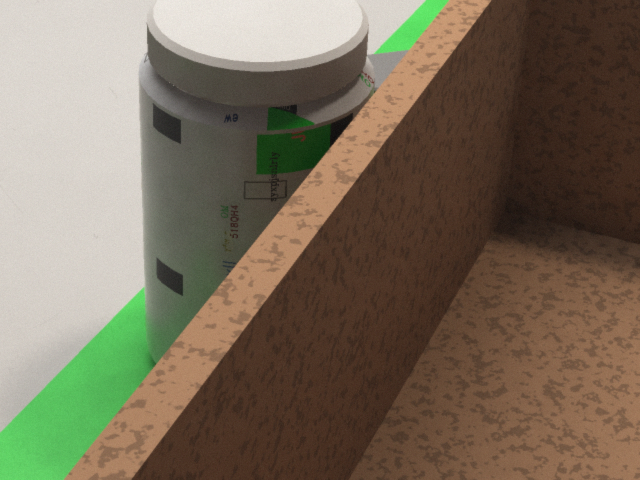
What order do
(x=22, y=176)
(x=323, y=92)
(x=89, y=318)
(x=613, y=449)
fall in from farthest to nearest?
(x=22, y=176) → (x=89, y=318) → (x=613, y=449) → (x=323, y=92)

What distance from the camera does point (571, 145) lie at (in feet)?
1.980

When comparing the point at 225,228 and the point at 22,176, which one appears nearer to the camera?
the point at 225,228

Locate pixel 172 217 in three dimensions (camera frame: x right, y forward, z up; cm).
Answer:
(-4.6, 49.4, 0.7)

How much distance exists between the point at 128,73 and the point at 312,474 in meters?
0.314

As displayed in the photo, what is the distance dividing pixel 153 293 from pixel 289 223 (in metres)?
0.127

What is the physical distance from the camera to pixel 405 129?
1.506 ft

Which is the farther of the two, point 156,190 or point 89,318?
point 89,318

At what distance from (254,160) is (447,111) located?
0.227 ft

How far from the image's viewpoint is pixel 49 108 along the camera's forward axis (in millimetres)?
694

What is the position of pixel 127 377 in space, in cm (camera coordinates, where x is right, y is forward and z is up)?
(-6.6, 54.1, -4.7)

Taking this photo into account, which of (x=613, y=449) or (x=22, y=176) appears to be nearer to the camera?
(x=613, y=449)

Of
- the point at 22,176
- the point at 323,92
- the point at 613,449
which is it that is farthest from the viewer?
the point at 22,176

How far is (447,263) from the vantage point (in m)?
0.555

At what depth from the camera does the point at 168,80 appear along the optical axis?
472mm

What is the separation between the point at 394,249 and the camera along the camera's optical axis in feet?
1.579

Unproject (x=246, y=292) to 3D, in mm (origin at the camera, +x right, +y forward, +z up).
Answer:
(-18, 381, -13)

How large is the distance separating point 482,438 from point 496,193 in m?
0.122

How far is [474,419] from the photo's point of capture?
1.722 ft

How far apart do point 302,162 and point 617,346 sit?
0.152m

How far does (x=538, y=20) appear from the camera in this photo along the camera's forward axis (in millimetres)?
582

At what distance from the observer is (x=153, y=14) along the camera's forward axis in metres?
0.480

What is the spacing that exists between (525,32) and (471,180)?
0.211 feet
